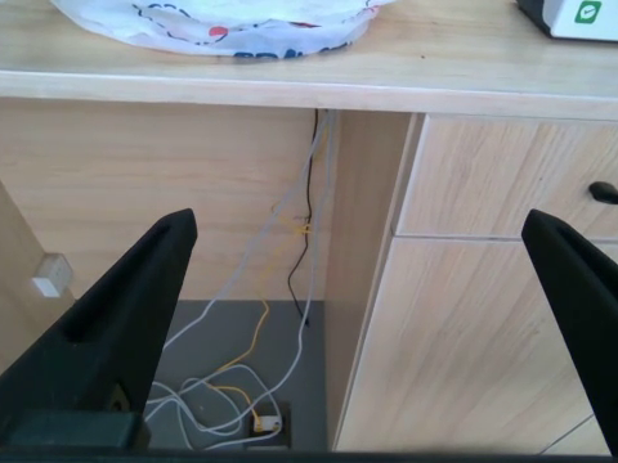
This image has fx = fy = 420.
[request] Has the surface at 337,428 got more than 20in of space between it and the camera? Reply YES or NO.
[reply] YES
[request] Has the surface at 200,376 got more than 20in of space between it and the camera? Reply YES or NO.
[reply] YES
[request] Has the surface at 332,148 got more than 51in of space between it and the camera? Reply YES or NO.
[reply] NO
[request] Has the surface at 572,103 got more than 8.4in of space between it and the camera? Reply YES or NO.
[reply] YES
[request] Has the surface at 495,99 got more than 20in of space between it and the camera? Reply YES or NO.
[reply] NO
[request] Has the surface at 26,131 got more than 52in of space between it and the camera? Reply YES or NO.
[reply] NO
